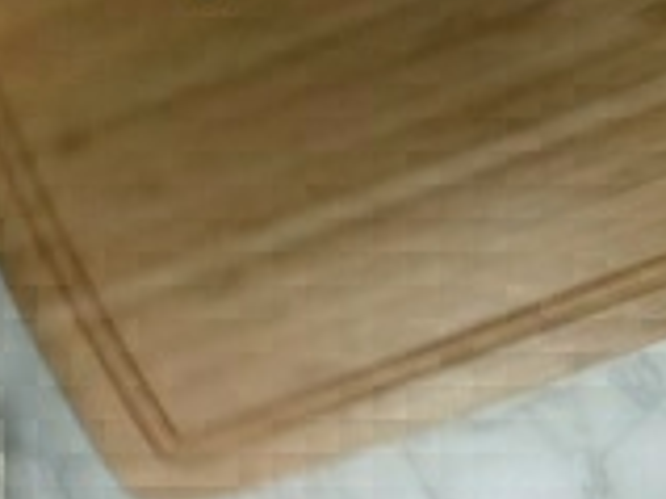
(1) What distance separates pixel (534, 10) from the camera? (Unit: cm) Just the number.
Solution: 41
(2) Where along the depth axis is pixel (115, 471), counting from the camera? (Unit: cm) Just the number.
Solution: 40
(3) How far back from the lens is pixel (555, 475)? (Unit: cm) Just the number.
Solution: 41
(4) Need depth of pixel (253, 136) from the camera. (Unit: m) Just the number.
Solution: 0.41
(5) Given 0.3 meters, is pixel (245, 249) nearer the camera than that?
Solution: No
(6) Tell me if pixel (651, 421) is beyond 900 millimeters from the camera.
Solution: No
